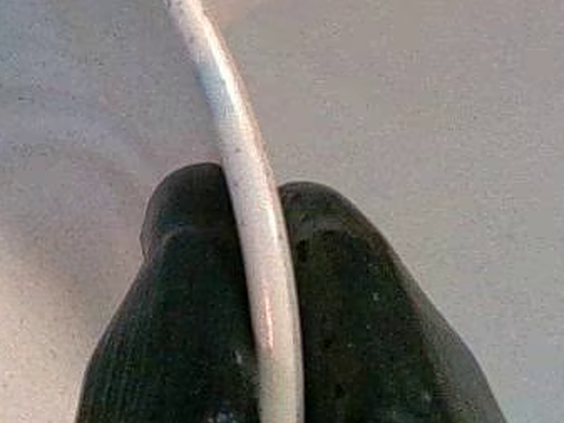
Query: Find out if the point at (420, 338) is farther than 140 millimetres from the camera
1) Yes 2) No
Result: 2
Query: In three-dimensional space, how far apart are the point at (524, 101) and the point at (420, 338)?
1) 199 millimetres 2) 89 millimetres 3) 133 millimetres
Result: 3
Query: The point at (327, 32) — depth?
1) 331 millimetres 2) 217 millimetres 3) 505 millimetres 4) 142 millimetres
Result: 2
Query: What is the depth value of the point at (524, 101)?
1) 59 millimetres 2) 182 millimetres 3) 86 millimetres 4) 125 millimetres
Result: 2
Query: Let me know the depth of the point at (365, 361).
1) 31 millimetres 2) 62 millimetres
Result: 2
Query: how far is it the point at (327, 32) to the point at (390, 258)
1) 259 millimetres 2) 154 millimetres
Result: 2
